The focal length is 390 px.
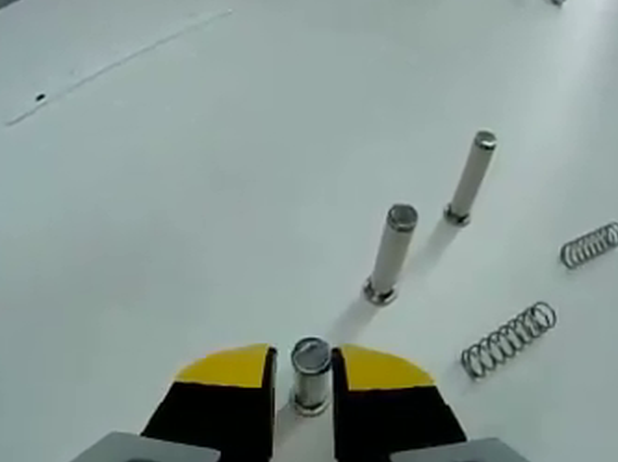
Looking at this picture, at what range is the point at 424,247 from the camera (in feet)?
0.683

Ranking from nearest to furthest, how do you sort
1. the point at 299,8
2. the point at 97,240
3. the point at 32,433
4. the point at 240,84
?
the point at 32,433 < the point at 97,240 < the point at 240,84 < the point at 299,8

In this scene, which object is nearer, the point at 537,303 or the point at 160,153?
the point at 537,303

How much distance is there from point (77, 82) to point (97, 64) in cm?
3.9

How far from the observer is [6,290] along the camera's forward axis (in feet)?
0.600

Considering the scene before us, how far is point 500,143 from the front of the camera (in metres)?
0.263

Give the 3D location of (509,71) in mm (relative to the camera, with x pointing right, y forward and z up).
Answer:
(205, 337, 155)

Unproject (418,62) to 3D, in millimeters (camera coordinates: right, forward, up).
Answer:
(106, 339, 159)

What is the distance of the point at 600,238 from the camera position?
19.8 centimetres

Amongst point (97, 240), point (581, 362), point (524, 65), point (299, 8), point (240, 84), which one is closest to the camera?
point (581, 362)

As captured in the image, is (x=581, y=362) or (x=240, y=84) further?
(x=240, y=84)

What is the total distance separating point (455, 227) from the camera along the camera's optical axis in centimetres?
21.6

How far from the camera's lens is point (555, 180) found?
0.239 meters

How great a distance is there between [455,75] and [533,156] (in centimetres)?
12.0

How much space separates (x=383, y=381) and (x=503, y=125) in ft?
0.856

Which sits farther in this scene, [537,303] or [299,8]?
[299,8]

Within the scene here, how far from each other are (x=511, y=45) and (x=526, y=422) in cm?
40.6

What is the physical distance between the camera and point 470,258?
0.664 ft

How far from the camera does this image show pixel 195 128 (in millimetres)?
274

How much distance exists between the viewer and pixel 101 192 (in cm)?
23.4

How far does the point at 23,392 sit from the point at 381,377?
0.176 metres

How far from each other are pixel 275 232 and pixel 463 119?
0.578ft

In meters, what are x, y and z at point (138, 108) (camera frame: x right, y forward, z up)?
(-0.143, 0.292, 0.097)
